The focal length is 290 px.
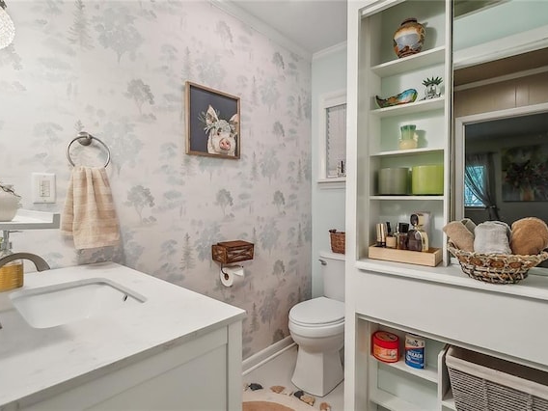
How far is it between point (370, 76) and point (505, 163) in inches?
31.0

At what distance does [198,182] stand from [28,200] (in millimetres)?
801

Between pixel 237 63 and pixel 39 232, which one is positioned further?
pixel 237 63

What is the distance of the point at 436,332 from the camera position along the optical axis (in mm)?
1262

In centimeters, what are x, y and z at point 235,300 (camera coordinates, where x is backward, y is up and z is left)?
(-195, -64, 26)

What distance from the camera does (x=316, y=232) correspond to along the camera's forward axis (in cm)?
254

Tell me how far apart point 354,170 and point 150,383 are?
1278 millimetres

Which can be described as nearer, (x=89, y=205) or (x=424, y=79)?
(x=89, y=205)

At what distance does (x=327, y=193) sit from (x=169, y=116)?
141 cm

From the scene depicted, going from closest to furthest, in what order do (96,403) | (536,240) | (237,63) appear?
1. (96,403)
2. (536,240)
3. (237,63)

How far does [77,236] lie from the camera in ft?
3.87

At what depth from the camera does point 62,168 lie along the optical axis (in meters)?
1.21

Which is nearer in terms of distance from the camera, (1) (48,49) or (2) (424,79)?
(1) (48,49)

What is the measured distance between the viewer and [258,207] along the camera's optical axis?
6.87 feet

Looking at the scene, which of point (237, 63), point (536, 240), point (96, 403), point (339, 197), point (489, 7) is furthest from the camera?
point (339, 197)

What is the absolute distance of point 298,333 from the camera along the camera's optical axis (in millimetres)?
1783

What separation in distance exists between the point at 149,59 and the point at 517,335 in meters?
2.02

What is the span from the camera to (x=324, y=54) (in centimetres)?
244

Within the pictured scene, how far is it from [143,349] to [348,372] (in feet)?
4.24

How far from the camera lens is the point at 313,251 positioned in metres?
2.57

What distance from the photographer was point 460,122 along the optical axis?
1411mm

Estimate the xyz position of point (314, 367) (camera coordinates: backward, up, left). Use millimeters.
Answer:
(-1830, -1019, -251)

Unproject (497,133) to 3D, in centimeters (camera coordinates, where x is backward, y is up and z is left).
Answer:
(-135, 33, -102)
